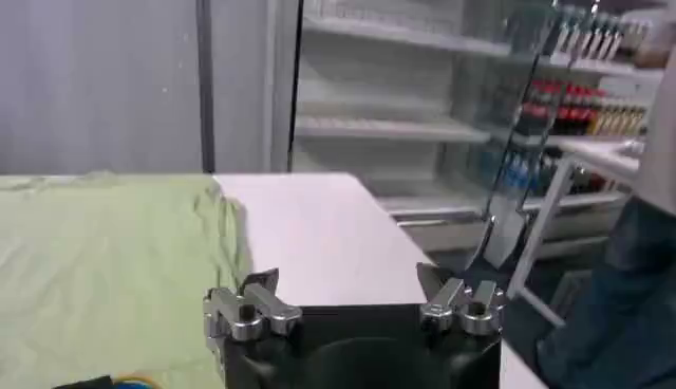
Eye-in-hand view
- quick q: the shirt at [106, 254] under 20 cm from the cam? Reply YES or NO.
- NO
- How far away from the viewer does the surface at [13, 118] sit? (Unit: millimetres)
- 1510 mm from the camera.
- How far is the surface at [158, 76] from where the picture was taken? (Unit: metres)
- Its depth is about 1.619 m.
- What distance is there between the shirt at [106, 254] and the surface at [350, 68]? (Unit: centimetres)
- Close to 142.7 cm.
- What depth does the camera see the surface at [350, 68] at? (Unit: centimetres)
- Somewhere near 162.6 cm.
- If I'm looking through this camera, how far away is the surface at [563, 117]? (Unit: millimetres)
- About 1657 mm.
